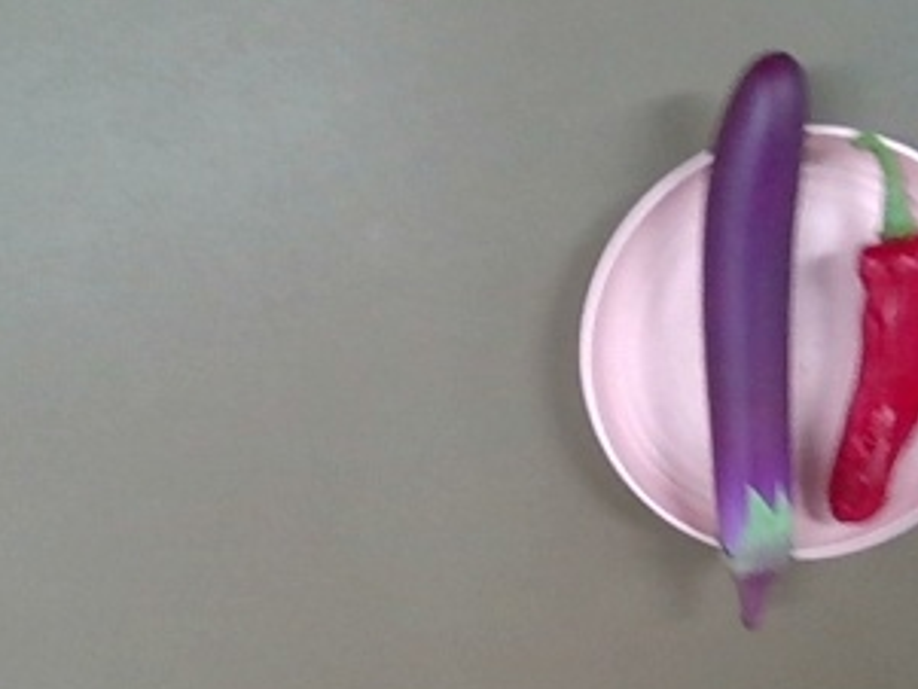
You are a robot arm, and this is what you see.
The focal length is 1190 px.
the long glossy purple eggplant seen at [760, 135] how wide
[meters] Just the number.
0.035
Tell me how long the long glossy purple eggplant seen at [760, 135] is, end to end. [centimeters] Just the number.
23.8
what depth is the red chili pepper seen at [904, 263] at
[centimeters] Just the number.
50.8
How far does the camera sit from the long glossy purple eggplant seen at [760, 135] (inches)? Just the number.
18.9
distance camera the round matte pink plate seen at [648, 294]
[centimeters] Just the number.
55.4
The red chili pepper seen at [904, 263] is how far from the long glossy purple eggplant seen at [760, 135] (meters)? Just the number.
0.088
